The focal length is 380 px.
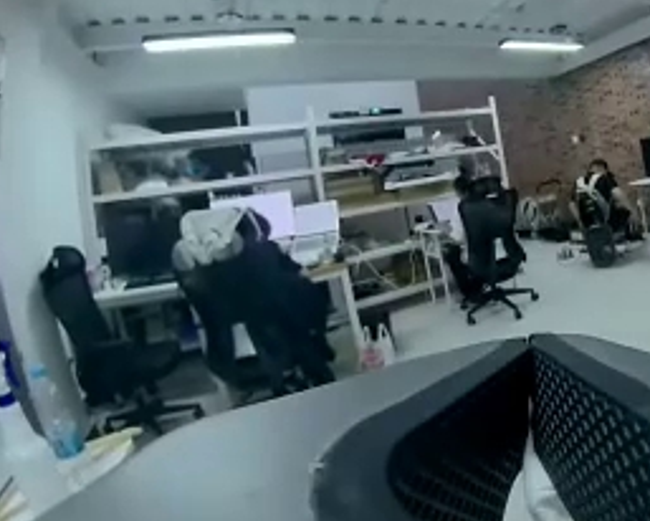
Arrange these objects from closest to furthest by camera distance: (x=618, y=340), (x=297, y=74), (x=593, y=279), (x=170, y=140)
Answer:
(x=618, y=340) < (x=593, y=279) < (x=170, y=140) < (x=297, y=74)

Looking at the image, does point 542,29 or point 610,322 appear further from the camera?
point 542,29

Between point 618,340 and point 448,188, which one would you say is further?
point 448,188

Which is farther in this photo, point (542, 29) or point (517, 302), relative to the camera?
point (542, 29)

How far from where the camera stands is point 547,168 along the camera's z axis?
5.070m

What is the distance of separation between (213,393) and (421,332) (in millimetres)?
1534

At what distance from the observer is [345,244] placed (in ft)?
11.945

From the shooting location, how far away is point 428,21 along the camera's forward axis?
11.122 feet

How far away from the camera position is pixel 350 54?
12.506 feet

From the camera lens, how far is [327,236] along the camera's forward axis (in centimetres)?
289.6

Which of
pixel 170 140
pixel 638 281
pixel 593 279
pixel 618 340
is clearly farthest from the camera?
pixel 170 140

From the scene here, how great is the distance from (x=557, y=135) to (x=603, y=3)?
2.304 metres

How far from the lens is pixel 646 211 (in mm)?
3328

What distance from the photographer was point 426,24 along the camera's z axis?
345.5 centimetres

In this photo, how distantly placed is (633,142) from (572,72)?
1451 mm

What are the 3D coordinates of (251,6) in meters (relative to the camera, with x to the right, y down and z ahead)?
(-0.811, -2.079, 3.059)

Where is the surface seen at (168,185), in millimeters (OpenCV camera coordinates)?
(-1307, -544, 3368)

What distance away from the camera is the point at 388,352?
2.594 metres

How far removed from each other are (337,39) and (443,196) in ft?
6.121

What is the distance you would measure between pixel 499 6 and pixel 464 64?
1.057 m

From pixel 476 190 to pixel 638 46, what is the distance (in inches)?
116.57

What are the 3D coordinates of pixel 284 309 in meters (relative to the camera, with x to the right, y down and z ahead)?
(-0.193, 0.233, 2.014)

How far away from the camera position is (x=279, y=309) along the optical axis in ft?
6.617
